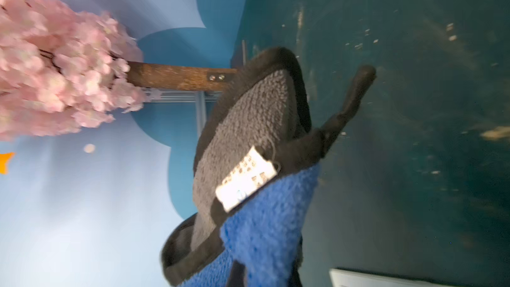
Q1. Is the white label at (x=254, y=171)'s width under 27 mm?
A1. yep

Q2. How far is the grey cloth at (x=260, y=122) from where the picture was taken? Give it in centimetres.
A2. 8.2 cm

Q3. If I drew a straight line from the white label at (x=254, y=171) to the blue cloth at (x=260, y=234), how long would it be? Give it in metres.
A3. 0.019 m

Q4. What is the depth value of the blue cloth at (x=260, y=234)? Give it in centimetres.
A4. 7.1 cm

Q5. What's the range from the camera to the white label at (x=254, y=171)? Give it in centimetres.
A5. 7.8 cm

